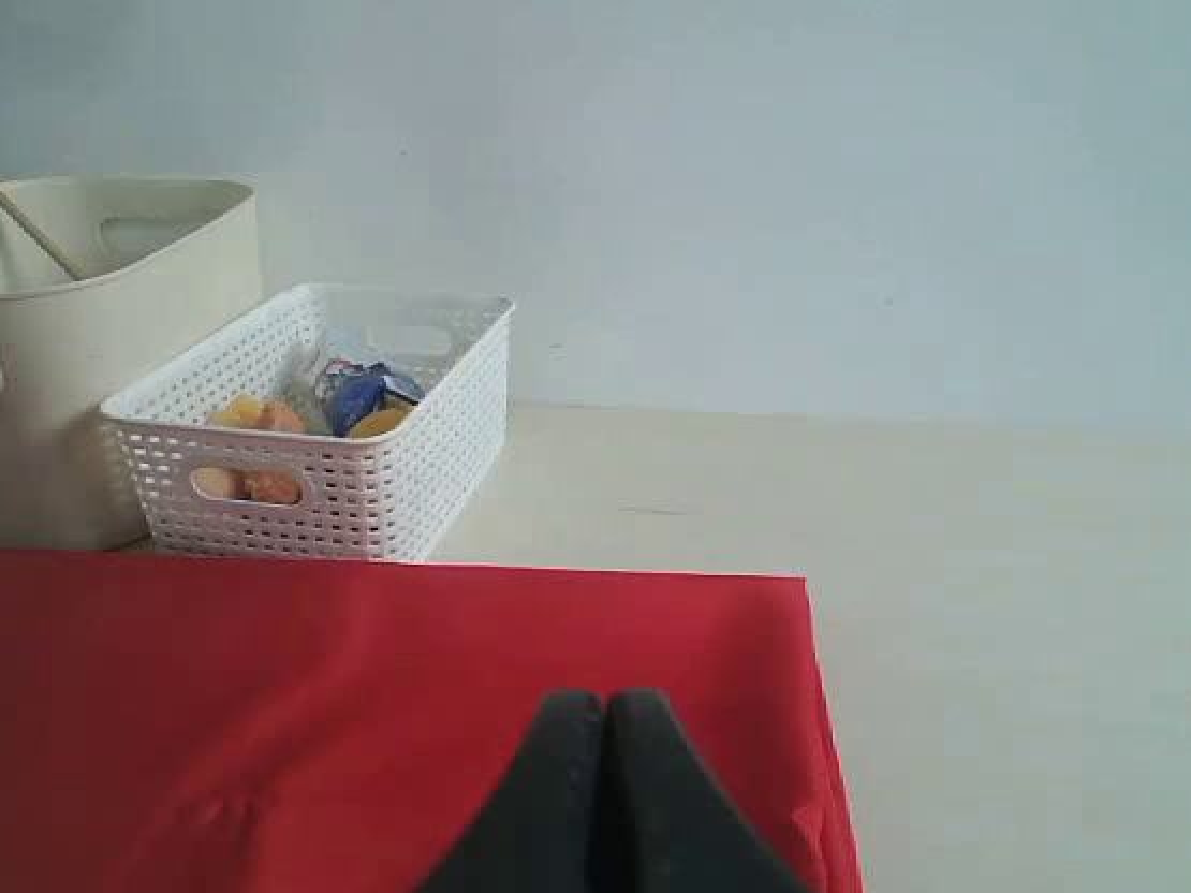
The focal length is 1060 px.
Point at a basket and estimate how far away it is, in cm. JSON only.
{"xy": [383, 494], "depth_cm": 48.1}
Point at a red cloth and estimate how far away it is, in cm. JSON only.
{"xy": [194, 767], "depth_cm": 39.4}
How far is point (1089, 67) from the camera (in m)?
0.558
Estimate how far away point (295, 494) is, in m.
0.497
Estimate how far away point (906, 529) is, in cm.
56.4
